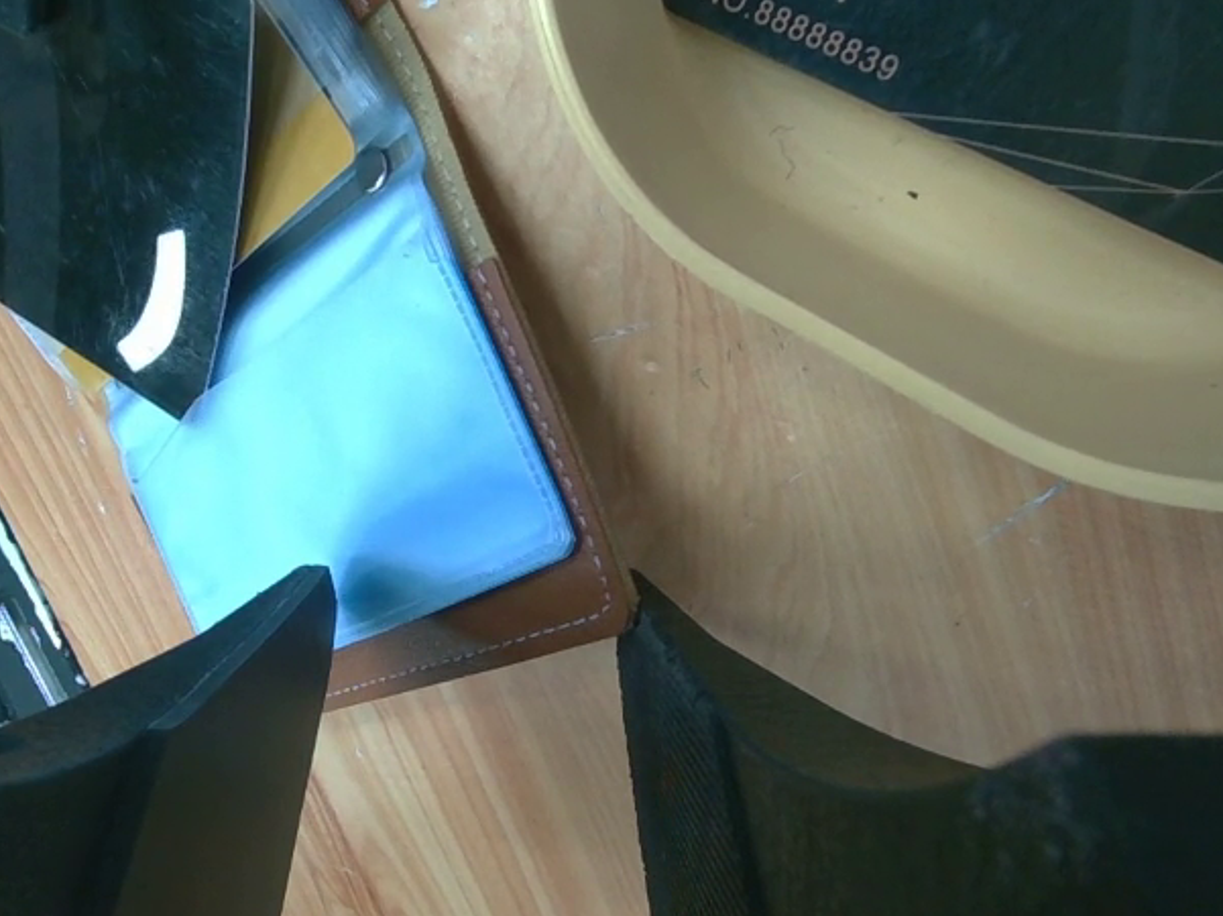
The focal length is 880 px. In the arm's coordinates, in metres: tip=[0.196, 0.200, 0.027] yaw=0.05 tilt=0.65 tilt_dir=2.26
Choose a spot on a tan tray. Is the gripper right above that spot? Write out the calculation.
Tan tray: at (1140, 369)
Going straight down, the gripper lands at: (466, 586)
Offset right in the picture ≈ 0.088 m
Offset up in the picture ≈ 0.046 m
Picture right, in the arm's axes = (cos(yaw), sin(yaw)) = (cos(0.05), sin(0.05)) = (0.999, 0.050)
Picture up, in the arm's axes = (-sin(yaw), cos(yaw)) = (-0.050, 0.999)
Move = offset right · picture right + offset up · picture up = 0.088 · (0.999, 0.050) + 0.046 · (-0.050, 0.999) = (0.086, 0.050) m
Target = tip + move = (0.196, 0.200) + (0.086, 0.050) = (0.282, 0.250) m
Length of the move = √(0.086² + 0.050²) = 0.099 m
Lined up (within 0.02 m)? 0.099 ≥ 0.02, so no
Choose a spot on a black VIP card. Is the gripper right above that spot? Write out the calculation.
Black VIP card: at (1171, 98)
Going straight down, the gripper lands at: (466, 586)
Offset right in the picture ≈ 0.083 m
Offset up in the picture ≈ 0.075 m
Picture right, in the arm's axes = (cos(yaw), sin(yaw)) = (cos(0.05), sin(0.05)) = (0.999, 0.050)
Picture up, in the arm's axes = (-sin(yaw), cos(yaw)) = (-0.050, 0.999)
Move = offset right · picture right + offset up · picture up = 0.083 · (0.999, 0.050) + 0.075 · (-0.050, 0.999) = (0.079, 0.079) m
Target = tip + move = (0.196, 0.200) + (0.079, 0.079) = (0.275, 0.279) m
Length of the move = √(0.079² + 0.079²) = 0.112 m
Lined up (within 0.02 m)? 0.112 ≥ 0.02, so no
